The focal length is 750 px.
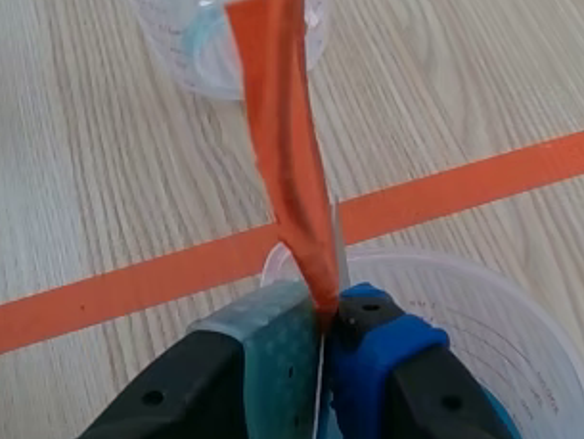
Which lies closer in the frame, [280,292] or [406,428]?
[406,428]

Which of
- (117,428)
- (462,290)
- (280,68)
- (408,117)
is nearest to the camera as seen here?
(117,428)

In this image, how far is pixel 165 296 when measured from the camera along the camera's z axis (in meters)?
0.288

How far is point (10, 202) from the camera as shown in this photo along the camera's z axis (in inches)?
12.62

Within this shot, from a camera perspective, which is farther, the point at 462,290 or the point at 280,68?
the point at 462,290

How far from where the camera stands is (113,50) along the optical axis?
14.08 inches

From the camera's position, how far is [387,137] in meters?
0.313

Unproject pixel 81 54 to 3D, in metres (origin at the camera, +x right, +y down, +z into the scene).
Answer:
(-0.092, -0.072, 0.358)

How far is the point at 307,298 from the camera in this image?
0.124 m

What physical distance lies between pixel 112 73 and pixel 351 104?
0.108 meters

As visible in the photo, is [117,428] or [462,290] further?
[462,290]

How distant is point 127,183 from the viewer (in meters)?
0.318

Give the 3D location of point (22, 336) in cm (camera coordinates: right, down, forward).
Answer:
(-9.8, 4.4, 28.8)

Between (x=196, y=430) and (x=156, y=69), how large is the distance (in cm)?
27.6

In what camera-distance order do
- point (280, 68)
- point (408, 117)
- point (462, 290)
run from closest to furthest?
point (280, 68) → point (462, 290) → point (408, 117)

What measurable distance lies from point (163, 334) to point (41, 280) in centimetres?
5.5

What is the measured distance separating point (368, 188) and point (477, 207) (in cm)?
4.4

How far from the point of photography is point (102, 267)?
0.299 meters

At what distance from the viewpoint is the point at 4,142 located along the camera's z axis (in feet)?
1.106

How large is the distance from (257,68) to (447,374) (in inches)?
1.98

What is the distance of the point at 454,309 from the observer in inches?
10.59

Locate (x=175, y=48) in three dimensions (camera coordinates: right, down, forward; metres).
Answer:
(-0.045, -0.066, 0.311)
